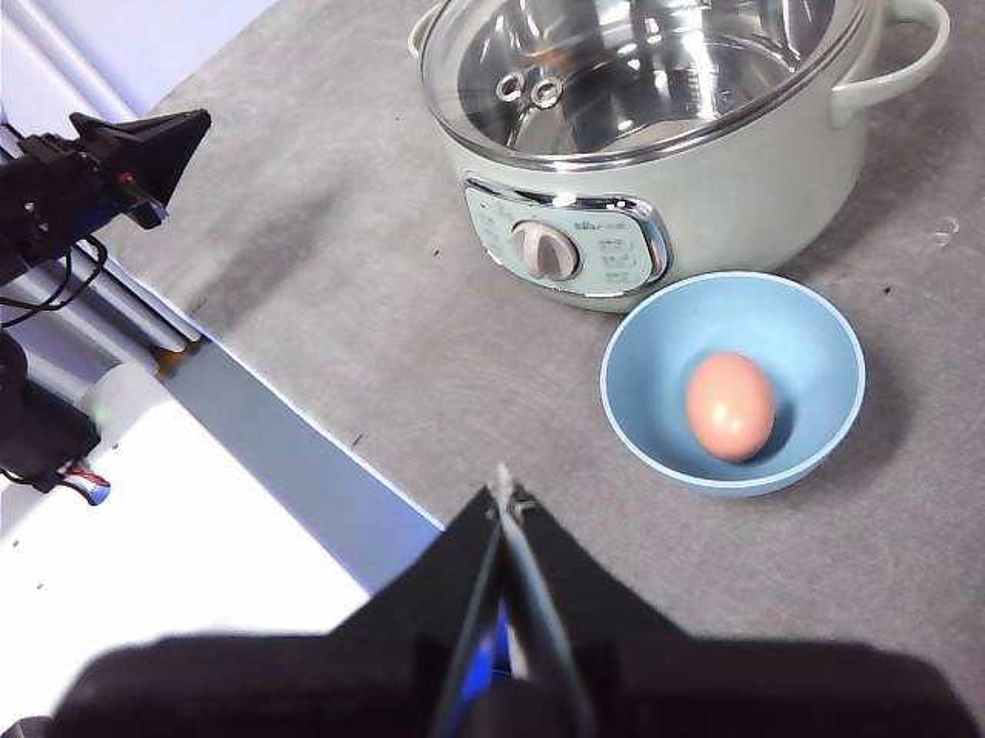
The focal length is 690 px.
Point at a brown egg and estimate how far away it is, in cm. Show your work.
Pixel: (730, 405)
Endpoints: (730, 352), (730, 460)
Apparent span = 460 − 352 = 108 px
Actual span ≈ 5.6 cm
Distance = focal length × actual span / apparent span = 690 × 5.6 / 108 = 35.8 cm
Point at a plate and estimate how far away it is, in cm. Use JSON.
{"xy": [631, 369], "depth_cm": 37.0}
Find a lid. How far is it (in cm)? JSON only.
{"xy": [616, 63], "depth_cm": 47.1}
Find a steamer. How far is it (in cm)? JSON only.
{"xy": [739, 183], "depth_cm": 33.2}
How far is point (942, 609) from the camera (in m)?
0.30
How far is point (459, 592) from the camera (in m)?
0.09
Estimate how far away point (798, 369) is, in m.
0.36
